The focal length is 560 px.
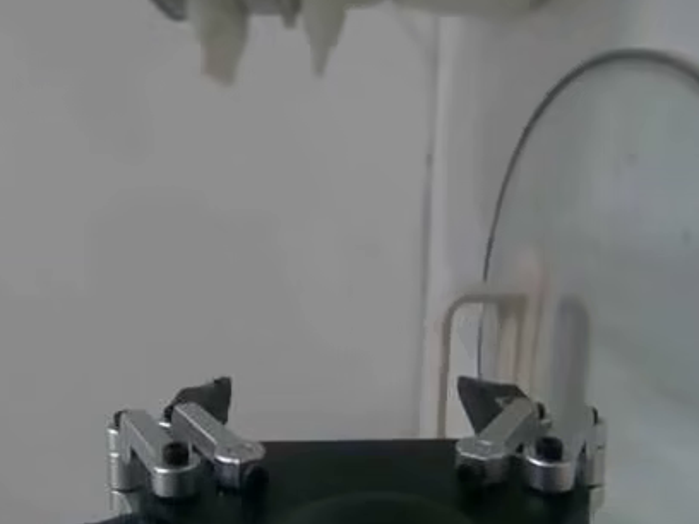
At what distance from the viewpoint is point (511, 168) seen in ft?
1.17

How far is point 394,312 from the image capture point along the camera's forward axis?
0.66 meters

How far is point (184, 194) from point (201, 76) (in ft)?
0.43

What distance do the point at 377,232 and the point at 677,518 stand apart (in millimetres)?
463

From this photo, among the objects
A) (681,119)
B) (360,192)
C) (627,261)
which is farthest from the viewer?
(360,192)

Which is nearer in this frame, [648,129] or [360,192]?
[648,129]

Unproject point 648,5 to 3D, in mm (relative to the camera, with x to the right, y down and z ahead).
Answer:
(118, -101, 227)

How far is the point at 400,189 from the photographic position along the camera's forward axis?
63.5 centimetres

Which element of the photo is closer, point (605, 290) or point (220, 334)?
point (605, 290)

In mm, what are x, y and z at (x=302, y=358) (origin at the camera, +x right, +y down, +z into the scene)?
(-56, 112, 657)

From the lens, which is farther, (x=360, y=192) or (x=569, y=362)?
(x=360, y=192)

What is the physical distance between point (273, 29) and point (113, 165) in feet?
0.76

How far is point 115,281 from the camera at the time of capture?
2.075 ft

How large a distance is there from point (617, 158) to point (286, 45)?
0.45 m

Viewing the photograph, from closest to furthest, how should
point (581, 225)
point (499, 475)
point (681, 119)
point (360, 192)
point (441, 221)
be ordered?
point (499, 475) < point (681, 119) < point (581, 225) < point (441, 221) < point (360, 192)

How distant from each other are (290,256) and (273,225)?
0.131 feet

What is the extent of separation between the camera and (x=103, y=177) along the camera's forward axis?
0.61 meters

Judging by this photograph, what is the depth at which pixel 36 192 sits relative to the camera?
0.61m

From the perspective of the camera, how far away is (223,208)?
24.69 inches

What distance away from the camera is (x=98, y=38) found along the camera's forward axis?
59.2 cm

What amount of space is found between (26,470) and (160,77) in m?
0.49

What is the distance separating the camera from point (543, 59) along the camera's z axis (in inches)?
12.84

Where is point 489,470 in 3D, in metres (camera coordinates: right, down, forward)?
(0.038, 0.056, 0.155)
